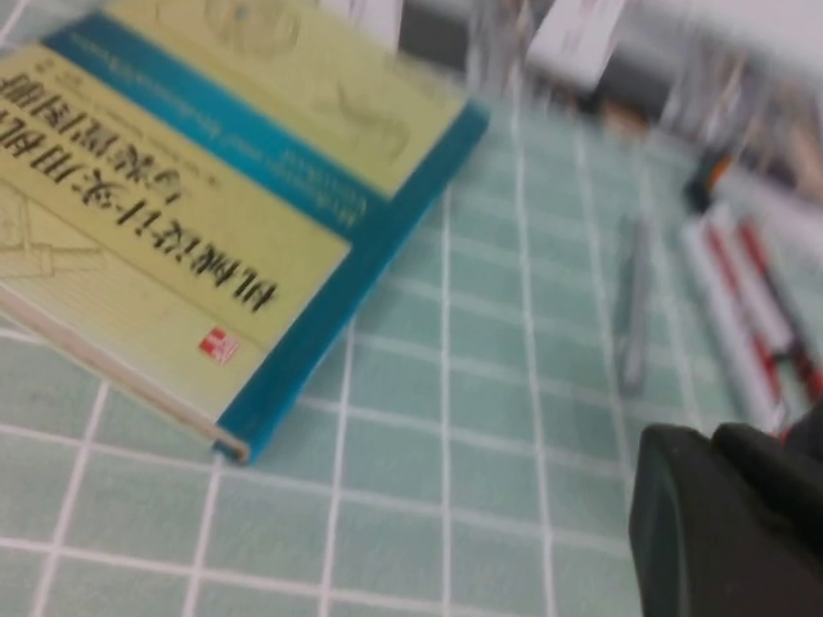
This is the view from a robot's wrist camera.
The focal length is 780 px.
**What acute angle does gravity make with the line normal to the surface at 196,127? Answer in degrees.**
2

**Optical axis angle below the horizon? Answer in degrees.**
51

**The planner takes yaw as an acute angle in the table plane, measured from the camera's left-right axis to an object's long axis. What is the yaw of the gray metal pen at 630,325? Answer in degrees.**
76

